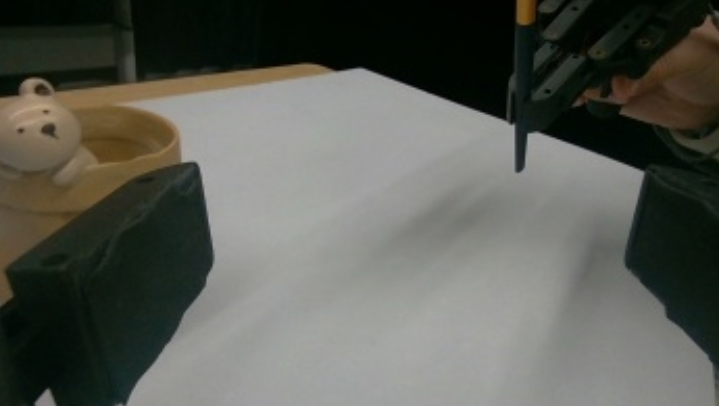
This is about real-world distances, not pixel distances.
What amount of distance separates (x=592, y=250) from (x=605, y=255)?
0.010 metres

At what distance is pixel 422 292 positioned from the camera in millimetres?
272

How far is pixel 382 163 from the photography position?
42.8 cm

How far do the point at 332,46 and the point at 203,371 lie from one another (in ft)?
4.296

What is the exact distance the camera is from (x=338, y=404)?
0.647ft

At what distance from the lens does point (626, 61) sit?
218mm

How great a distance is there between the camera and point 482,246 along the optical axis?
1.079 feet

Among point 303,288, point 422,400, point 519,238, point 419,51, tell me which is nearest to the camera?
point 422,400

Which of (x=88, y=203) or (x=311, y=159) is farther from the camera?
(x=311, y=159)

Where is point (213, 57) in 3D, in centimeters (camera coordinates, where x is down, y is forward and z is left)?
(-78.8, 248.6, 78.4)

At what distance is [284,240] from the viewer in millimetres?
296

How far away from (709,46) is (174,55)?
7.981 feet

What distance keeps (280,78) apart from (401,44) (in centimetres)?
62.1

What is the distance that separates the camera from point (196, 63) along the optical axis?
243.3 cm

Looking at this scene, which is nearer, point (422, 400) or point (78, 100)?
point (422, 400)

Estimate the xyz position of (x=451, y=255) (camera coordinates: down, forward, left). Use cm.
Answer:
(3.6, 31.3, -6.4)

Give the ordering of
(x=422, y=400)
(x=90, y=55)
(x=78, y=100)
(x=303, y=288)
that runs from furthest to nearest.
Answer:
(x=90, y=55) → (x=78, y=100) → (x=303, y=288) → (x=422, y=400)

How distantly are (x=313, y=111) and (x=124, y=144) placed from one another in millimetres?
294

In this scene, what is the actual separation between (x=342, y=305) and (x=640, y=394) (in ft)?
0.540

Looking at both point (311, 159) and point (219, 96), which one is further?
point (219, 96)

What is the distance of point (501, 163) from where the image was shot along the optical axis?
48.1 cm

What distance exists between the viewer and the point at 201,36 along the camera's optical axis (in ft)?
7.790

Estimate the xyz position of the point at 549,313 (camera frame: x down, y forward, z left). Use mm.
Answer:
(69, 274, -118)
